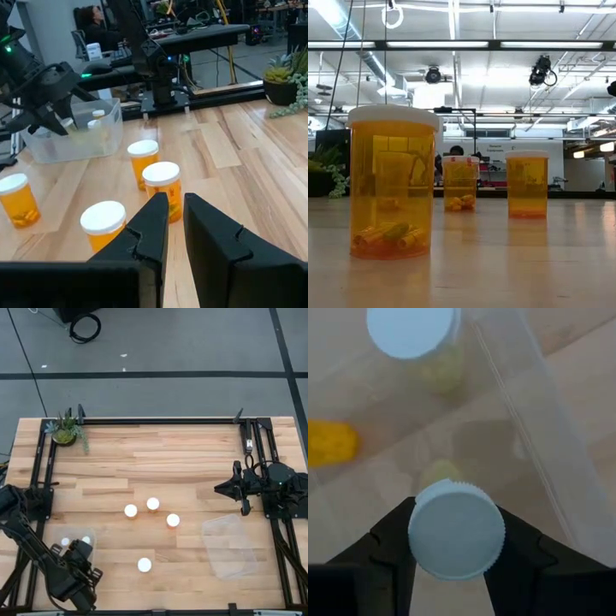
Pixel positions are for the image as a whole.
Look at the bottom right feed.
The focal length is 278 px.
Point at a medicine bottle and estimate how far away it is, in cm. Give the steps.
Position in the image: (457, 528)
Endpoints: (409, 521), (503, 542)
Size in the image = √((503 - 409)² + (542 - 521)²) = 96 px
Physical size ≈ 2.6 cm
Depth = focal length · physical size / size in the image = 278 · 2.6 / 96 = 7.5 cm
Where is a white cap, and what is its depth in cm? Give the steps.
Position in the image: (457, 564)
Endpoints: (409, 521), (503, 542)
Size in the image = √((503 - 409)² + (542 - 521)²) = 96 px
Physical size ≈ 2.6 cm
Depth = focal length · physical size / size in the image = 278 · 2.6 / 96 = 7.5 cm
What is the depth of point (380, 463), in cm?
15.6
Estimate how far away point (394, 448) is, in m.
0.153
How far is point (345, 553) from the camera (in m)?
0.064
